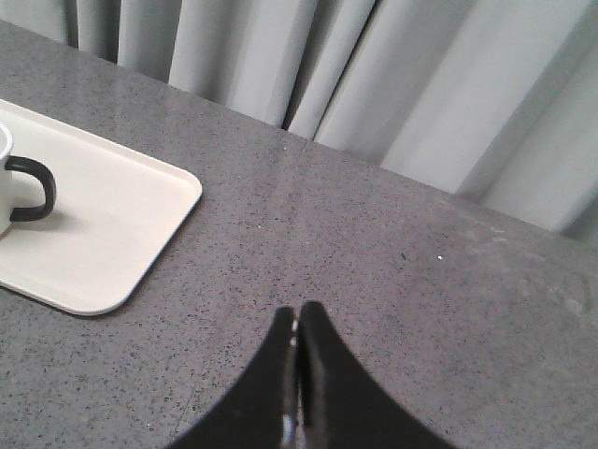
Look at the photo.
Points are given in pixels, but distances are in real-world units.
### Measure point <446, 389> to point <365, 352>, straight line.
About 3.2 inches

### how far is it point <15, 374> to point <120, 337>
About 2.9 inches

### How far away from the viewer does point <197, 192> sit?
About 20.6 inches

